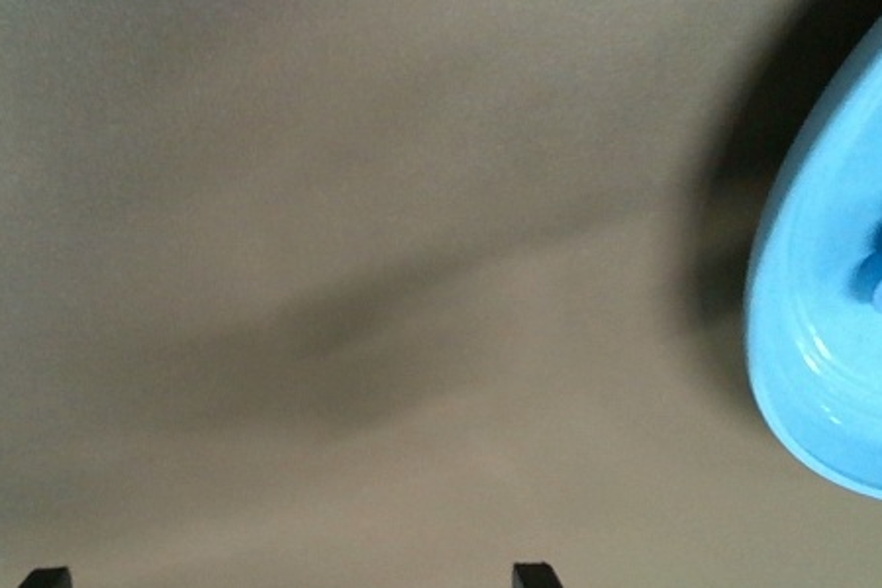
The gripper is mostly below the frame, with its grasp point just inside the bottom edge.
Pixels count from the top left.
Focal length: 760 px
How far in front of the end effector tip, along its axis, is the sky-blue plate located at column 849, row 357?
44 millimetres.
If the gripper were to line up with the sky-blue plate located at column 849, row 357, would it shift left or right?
Right.
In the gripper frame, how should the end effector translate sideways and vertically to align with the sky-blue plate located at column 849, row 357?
Right by 148 millimetres and up by 39 millimetres.
